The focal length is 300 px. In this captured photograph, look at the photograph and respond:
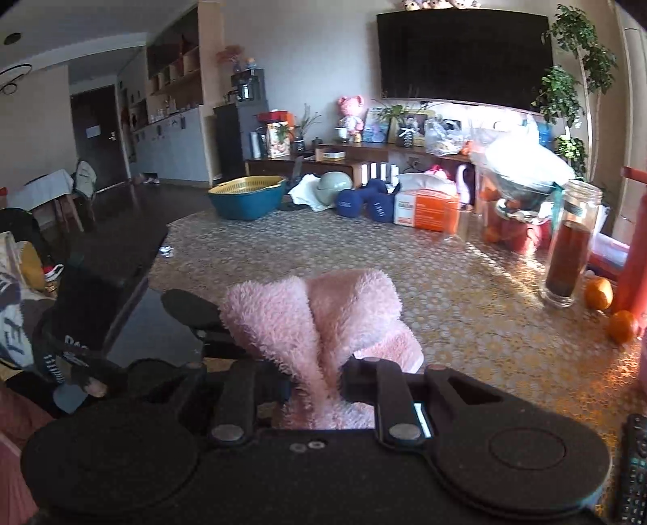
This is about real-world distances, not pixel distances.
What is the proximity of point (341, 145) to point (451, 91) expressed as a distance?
0.894 meters

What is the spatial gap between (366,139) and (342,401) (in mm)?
2279

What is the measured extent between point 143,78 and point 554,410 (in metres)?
5.248

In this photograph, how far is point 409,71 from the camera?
5.240 ft

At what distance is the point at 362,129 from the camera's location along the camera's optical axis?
2075 mm

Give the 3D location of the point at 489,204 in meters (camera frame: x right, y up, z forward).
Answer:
(0.338, 0.138, 0.509)

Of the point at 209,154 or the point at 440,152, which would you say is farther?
the point at 209,154

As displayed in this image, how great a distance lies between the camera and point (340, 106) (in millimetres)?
2083

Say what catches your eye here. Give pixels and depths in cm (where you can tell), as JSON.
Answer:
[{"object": "remote", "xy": [635, 464]}, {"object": "pink cloth", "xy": [316, 319], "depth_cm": 11.7}]

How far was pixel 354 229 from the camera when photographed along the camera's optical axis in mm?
598

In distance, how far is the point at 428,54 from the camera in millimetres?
1448

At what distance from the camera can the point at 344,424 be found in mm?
101

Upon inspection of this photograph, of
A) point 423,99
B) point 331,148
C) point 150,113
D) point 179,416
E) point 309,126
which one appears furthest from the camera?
point 150,113

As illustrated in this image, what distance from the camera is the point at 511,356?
0.274m

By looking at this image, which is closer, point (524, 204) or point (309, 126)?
point (524, 204)

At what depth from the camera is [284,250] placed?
21.00 inches

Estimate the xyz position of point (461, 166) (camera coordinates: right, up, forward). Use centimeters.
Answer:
(84.2, 62.9, 152.9)

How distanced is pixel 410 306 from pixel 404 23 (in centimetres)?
206.9
